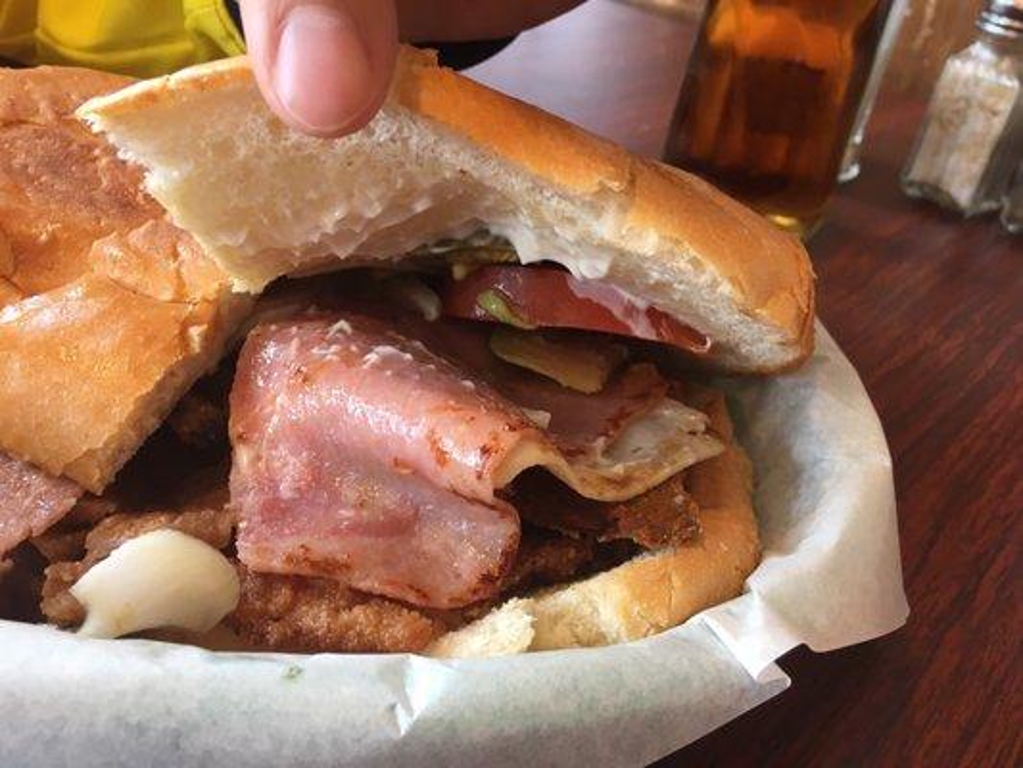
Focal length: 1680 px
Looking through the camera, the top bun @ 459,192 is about 27cm away.
